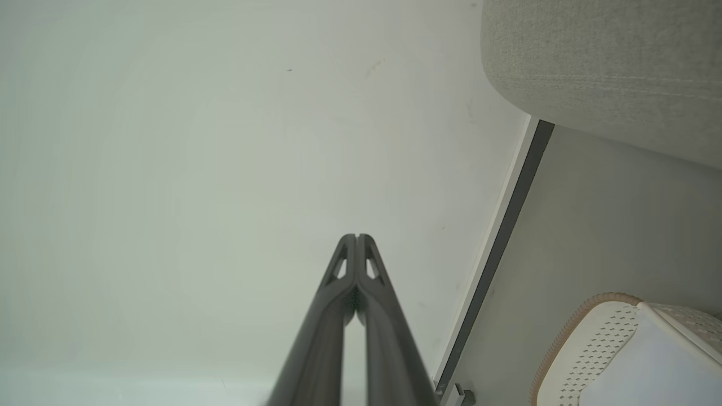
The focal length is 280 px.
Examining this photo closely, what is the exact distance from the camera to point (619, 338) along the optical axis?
1.315ft

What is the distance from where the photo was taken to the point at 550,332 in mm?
608

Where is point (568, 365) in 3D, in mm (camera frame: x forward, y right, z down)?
(429, 335, 227)

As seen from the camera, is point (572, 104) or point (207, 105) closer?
point (572, 104)

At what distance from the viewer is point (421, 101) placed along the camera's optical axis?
583 millimetres

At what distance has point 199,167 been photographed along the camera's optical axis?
61.4cm

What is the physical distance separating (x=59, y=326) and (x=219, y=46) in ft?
3.21

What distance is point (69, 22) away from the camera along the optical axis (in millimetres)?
458

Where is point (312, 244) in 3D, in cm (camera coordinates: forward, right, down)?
(73.5, -12.8, 5.4)

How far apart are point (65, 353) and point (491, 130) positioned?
145.9 cm

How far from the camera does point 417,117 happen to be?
0.60m

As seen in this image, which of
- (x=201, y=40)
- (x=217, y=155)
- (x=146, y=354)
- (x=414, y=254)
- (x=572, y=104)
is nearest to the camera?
(x=572, y=104)

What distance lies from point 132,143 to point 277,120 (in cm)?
31.8

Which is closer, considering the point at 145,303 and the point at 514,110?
the point at 514,110

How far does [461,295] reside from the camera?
2.842 ft

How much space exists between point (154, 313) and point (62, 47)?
686 millimetres

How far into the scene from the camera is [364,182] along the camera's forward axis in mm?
661

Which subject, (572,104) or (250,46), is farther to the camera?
(250,46)

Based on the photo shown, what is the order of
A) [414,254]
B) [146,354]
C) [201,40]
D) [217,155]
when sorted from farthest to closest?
[146,354]
[414,254]
[217,155]
[201,40]

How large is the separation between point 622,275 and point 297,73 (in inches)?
27.60

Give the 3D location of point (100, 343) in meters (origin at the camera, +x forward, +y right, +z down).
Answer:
(0.849, -0.840, 0.388)

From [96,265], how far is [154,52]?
58.0cm

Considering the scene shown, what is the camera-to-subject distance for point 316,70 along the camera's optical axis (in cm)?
54.0
